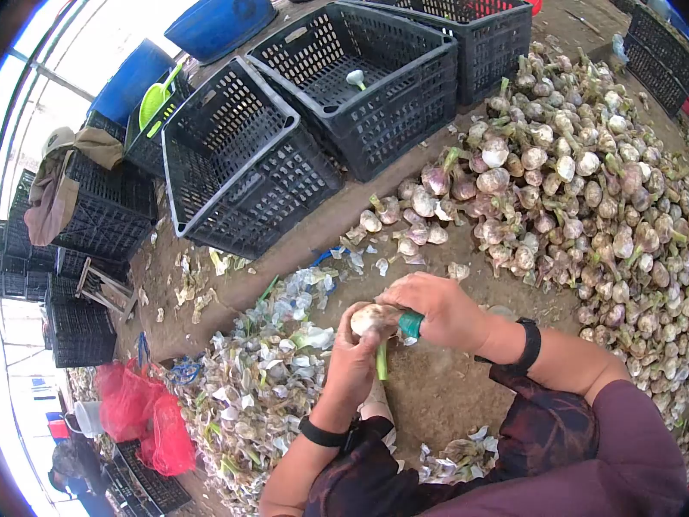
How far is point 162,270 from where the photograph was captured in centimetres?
73.7

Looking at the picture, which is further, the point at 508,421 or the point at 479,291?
the point at 479,291

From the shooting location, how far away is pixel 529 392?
0.23 m

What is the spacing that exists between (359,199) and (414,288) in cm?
36.8

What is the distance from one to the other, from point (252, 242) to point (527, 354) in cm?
54.6

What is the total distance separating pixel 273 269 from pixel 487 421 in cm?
66.2

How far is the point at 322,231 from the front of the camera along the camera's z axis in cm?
61.4

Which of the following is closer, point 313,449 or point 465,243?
point 313,449

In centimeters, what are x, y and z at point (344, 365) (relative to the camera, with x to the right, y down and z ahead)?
(-0.1, 12.9, 30.4)

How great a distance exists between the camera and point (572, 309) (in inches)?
18.59

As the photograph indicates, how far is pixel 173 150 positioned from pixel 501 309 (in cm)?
90.7

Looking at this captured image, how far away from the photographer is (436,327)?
0.25m

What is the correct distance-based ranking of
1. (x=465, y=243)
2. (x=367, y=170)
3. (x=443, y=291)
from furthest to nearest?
(x=465, y=243) > (x=367, y=170) > (x=443, y=291)

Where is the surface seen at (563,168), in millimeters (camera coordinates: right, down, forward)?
(424, -180, 364)

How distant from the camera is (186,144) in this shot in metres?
0.62

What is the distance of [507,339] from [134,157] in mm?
1084

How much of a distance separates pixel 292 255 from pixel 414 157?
14.52 inches

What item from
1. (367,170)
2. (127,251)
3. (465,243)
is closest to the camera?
(367,170)

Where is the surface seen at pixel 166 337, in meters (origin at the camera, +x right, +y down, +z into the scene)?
(-0.570, 0.244, 0.676)

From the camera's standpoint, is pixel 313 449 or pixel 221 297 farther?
pixel 221 297

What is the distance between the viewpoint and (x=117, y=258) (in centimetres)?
79.2

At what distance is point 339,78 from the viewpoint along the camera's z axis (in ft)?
2.08

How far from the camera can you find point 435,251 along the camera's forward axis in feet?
2.02
